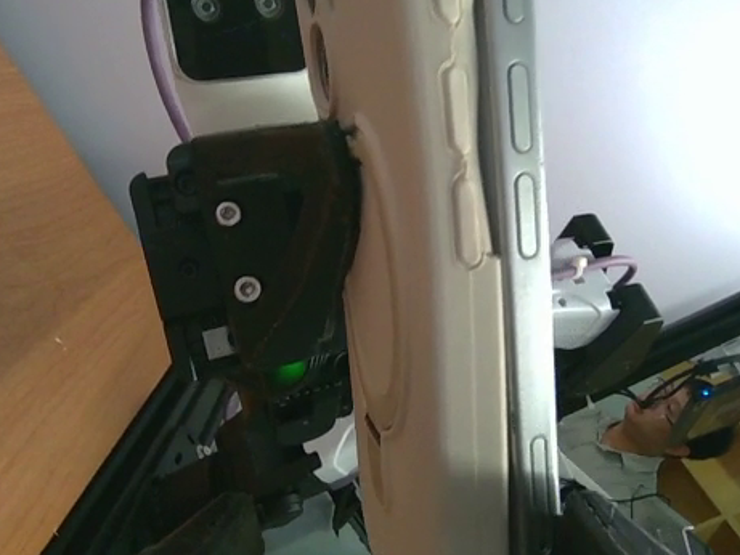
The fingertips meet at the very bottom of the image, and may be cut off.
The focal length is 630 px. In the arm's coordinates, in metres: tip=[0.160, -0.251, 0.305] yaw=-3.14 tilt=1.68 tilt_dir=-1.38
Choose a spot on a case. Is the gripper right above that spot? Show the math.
Case: at (414, 313)
Going straight down, the gripper lands at: (409, 529)
Gap right in the picture ≈ -0.029 m
Gap up in the picture ≈ -0.001 m
Picture right, in the arm's axes = (cos(yaw), sin(yaw)) = (cos(-3.14), sin(-3.14)) = (-1.000, -0.002)
Picture up, in the arm's axes = (-sin(yaw), cos(yaw)) = (0.002, -1.000)
Move = gap right × picture right + gap up × picture up = -0.029 × (-1.000, -0.002) + (-0.001) × (0.002, -1.000) = (0.029, 0.001) m
Target = tip + move = (0.160, -0.251) + (0.029, 0.001) = (0.189, -0.250) m
Length of the move = √(0.029² + 0.001²) = 0.029 m
Lined up (within 0.02 m)? 0.029 ≥ 0.02, so no
